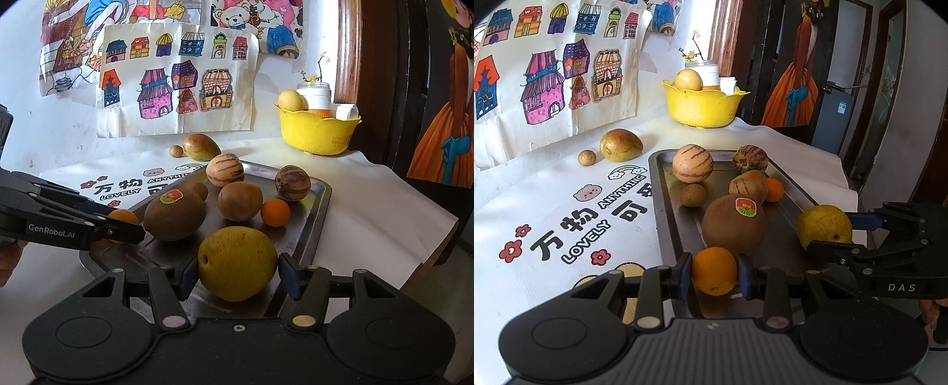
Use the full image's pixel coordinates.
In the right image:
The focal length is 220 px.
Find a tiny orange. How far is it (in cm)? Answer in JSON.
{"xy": [775, 190], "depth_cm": 27.0}
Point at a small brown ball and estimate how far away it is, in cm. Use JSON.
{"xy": [586, 157], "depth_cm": 28.6}
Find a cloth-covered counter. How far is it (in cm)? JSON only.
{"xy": [548, 207], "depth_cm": 20.8}
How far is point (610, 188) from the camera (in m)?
0.260
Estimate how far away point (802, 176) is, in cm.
36.3
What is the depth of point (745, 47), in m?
0.572
